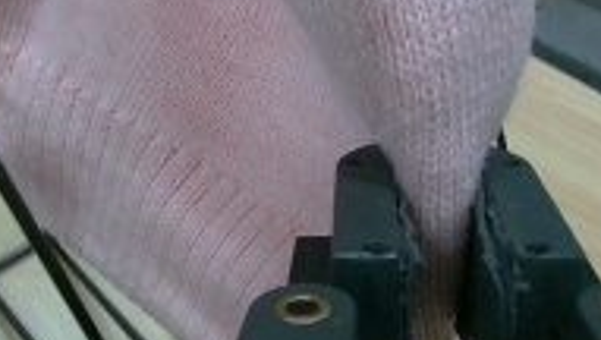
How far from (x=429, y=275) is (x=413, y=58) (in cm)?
3.1

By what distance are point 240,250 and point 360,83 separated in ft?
0.220

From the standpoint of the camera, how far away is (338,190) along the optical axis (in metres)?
0.090

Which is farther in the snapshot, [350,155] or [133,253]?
[133,253]

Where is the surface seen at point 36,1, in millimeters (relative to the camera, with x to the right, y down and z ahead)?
(-63, -41, 171)

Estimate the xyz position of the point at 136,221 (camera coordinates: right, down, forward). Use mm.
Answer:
(-38, 12, 166)

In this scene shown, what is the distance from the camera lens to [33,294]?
309 millimetres

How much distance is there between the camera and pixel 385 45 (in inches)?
3.27

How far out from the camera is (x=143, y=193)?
0.532 feet

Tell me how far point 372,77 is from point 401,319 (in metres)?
0.030

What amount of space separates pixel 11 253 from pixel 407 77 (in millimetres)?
280

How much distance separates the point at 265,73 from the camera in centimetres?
12.6

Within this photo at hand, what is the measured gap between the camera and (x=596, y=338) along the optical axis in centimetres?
6.2

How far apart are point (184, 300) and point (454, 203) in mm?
92

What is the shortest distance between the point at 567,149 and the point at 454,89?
12.68 inches

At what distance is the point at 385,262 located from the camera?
0.250 ft

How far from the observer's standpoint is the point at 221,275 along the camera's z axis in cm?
15.2

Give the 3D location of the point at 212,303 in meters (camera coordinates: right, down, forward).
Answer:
(-0.019, 0.030, 0.159)

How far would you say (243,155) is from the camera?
0.140 m
